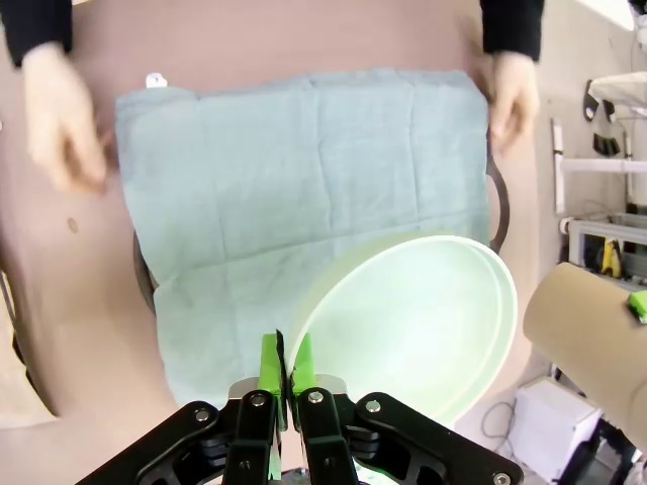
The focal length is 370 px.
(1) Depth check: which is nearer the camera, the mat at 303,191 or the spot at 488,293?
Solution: The spot at 488,293
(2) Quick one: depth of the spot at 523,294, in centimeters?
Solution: 49.2 centimeters
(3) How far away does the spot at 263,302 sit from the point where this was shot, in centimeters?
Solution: 37.5 centimeters
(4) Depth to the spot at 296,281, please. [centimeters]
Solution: 37.8 centimeters
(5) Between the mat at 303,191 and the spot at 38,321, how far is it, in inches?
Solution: 12.8 inches
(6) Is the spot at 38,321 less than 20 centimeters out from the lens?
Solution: No
